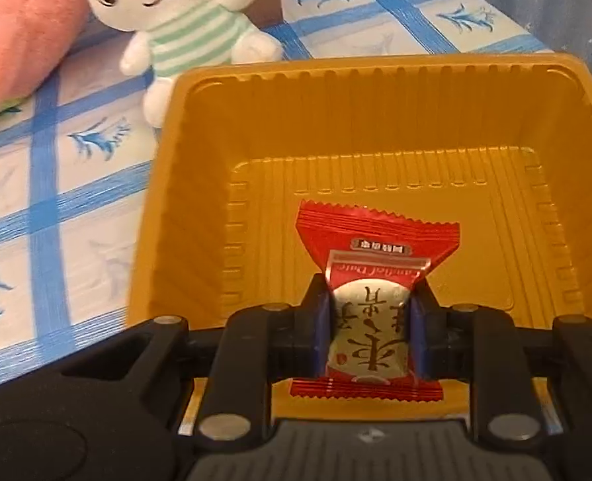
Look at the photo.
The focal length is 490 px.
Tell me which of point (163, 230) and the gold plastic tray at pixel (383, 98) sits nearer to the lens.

Point (163, 230) is the nearer one.

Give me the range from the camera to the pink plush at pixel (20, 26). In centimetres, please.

34.5 cm from the camera.

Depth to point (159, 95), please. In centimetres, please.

Depth: 34.4 cm.

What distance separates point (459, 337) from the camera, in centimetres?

9.8 cm, roughly.

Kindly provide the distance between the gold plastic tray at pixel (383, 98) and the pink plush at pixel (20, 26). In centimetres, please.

Roughly 31.2 cm.

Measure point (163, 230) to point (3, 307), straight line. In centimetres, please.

It's about 16.1 cm.

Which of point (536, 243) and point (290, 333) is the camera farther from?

It would be point (536, 243).

